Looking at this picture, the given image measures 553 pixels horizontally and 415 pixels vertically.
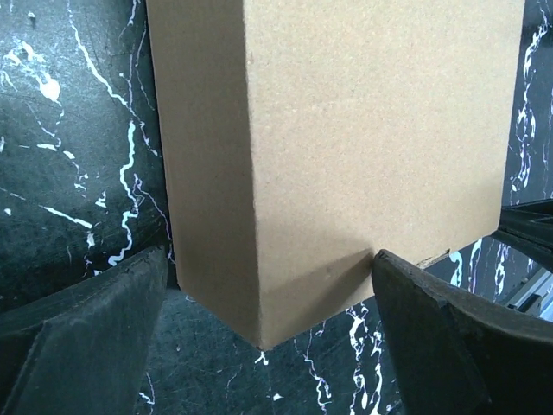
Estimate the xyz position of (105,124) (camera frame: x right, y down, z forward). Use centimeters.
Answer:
(-6.3, -3.0, 13.7)

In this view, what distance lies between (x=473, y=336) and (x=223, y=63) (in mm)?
95

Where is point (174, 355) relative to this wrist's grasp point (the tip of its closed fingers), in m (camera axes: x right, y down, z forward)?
(-0.044, 0.050, 0.023)

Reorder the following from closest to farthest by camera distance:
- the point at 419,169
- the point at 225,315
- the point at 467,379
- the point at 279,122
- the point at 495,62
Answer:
1. the point at 467,379
2. the point at 279,122
3. the point at 225,315
4. the point at 419,169
5. the point at 495,62

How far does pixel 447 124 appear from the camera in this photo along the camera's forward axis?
170 millimetres

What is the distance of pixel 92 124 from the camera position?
134 millimetres

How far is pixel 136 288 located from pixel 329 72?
9.2cm

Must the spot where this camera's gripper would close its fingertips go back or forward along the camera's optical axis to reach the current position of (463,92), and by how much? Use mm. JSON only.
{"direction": "forward", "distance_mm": 24}

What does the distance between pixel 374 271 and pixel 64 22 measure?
14.1 centimetres

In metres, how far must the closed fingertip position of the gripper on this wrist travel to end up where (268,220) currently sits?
0.038

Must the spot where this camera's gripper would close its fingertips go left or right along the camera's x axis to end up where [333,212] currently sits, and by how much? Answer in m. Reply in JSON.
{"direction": "right", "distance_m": 0.023}

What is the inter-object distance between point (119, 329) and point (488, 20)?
0.664ft

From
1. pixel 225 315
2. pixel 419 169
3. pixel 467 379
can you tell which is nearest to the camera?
pixel 467 379

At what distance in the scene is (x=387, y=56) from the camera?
13.6 cm

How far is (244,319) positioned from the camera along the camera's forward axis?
0.127 meters

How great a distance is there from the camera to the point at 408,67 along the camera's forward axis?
14.5cm

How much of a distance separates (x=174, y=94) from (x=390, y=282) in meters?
0.101

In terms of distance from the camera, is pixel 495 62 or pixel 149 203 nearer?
pixel 149 203

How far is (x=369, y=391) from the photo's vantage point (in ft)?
0.947

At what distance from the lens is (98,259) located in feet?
0.471

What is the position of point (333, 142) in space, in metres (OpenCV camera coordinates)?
(0.019, -0.022, 0.127)

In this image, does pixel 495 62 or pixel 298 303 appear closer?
pixel 298 303

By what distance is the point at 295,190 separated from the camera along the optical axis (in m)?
0.120

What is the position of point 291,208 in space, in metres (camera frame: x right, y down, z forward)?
(0.005, 0.000, 0.120)

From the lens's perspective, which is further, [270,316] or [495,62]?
[495,62]

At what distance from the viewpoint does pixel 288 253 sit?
12.2 centimetres

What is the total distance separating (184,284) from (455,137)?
0.465ft
